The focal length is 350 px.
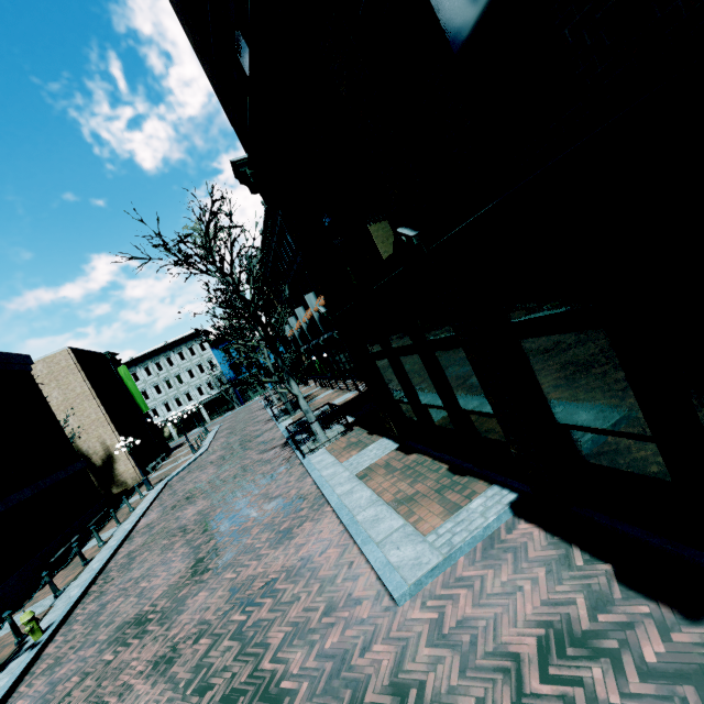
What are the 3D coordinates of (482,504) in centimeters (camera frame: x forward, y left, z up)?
(559, -207, -242)

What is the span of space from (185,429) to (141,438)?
21561mm

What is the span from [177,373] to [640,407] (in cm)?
5755

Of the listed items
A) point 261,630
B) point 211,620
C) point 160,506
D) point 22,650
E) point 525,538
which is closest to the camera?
point 525,538

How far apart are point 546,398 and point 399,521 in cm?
342

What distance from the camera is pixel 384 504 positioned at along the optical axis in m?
7.00

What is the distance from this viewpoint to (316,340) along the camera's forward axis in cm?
3147

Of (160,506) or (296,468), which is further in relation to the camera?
(160,506)

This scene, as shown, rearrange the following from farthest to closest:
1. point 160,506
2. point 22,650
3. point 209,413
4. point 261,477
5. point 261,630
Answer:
1. point 209,413
2. point 160,506
3. point 261,477
4. point 22,650
5. point 261,630

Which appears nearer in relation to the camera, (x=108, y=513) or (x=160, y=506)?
(x=160, y=506)

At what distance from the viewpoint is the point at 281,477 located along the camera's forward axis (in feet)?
39.9

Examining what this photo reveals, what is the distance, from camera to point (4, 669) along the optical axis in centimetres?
805

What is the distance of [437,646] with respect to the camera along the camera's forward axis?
3918 millimetres

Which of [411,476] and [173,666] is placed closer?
[173,666]

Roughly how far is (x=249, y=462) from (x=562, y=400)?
15223mm

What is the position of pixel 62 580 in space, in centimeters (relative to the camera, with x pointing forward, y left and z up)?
(1261, 1038, -818)

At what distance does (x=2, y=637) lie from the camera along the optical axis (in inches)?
397

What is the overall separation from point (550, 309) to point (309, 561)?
6.02 m

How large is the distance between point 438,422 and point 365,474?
2486 millimetres

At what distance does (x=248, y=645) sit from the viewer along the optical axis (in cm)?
532

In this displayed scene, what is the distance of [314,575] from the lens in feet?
20.2

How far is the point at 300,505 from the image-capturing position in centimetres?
922

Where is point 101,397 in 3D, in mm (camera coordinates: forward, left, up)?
(28391, 20184, -3682)
